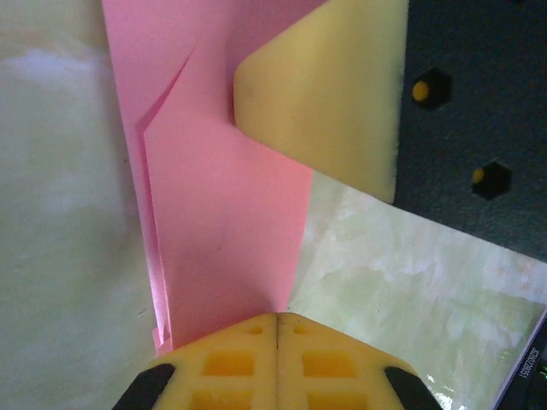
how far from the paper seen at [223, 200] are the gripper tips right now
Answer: roughly 38 mm
